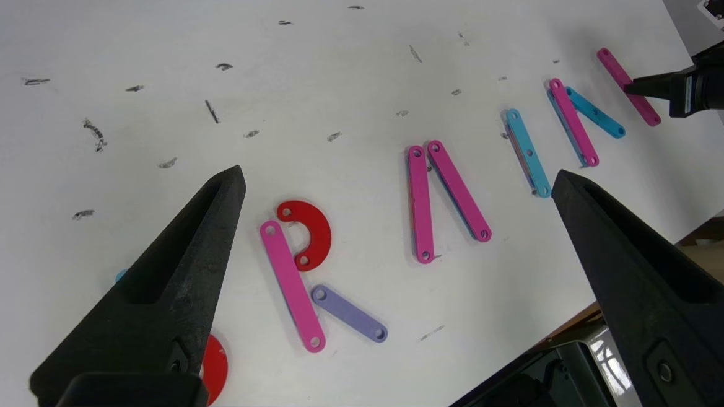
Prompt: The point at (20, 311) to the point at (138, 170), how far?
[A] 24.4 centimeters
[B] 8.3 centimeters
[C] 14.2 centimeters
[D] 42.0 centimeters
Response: [C] 14.2 centimeters

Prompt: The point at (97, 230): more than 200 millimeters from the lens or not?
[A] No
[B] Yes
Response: [B] Yes

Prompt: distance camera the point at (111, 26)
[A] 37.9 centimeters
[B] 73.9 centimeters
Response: [A] 37.9 centimeters

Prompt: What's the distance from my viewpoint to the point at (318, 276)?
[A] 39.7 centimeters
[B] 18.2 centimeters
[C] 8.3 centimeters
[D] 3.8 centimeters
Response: [A] 39.7 centimeters

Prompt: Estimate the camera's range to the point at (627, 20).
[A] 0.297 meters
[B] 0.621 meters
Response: [B] 0.621 meters

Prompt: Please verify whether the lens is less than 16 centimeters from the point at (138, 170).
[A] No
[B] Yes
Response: [A] No

